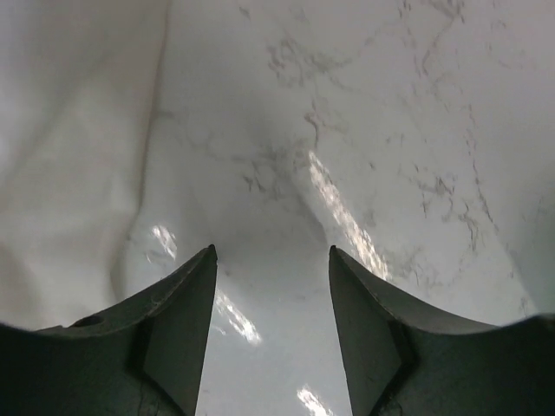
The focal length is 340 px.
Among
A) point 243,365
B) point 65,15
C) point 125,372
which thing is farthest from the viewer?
point 243,365

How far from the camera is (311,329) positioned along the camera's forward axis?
0.170 m

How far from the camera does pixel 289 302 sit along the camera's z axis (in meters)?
0.164

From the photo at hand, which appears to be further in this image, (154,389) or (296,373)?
(296,373)

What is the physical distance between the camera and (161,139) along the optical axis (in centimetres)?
13.8

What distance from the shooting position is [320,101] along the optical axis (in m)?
0.140

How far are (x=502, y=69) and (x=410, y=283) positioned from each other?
0.345 ft

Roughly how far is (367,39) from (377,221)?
7.8 centimetres

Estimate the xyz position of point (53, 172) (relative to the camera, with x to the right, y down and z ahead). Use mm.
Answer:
(-90, -15, 136)

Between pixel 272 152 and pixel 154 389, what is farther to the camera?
pixel 272 152

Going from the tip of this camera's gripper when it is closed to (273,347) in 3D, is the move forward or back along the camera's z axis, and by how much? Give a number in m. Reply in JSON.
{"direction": "forward", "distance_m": 0.021}

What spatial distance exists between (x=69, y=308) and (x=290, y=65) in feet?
0.473

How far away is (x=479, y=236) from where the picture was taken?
0.544ft

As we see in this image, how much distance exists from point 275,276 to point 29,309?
112 mm

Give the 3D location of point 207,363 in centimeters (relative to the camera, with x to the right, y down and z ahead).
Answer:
(-3.4, 7.7, 16.9)

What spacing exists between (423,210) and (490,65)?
0.068m

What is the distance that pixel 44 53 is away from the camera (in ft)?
0.409

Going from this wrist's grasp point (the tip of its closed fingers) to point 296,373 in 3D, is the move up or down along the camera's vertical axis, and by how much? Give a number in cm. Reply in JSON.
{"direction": "down", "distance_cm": 6.5}

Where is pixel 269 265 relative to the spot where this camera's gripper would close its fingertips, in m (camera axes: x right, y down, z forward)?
(-0.001, 0.006, 0.009)

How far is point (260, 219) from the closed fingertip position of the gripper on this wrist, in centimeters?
1.7

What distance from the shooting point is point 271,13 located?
0.129m

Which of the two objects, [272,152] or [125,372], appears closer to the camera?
[125,372]

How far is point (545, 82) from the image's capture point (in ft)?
0.487

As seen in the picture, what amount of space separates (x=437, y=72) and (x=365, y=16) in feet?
0.127

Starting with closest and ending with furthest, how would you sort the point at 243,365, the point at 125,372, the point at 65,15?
the point at 125,372
the point at 65,15
the point at 243,365

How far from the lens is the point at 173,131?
13.7cm

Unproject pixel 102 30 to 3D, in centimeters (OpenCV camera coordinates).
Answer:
(-6.4, -6.6, 12.5)
